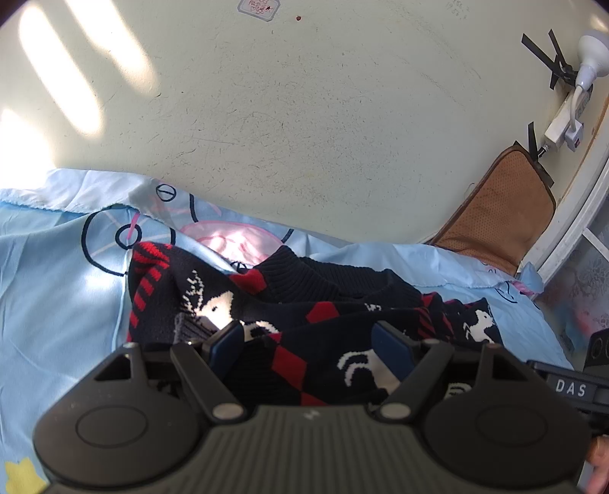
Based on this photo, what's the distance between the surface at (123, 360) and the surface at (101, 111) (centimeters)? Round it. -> 25 cm
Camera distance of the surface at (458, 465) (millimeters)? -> 39 mm
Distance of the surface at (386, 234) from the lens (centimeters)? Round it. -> 39 cm
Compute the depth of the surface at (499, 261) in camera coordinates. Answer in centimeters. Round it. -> 51 cm
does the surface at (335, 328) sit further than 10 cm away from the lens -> Yes
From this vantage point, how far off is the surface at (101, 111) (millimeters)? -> 188 mm
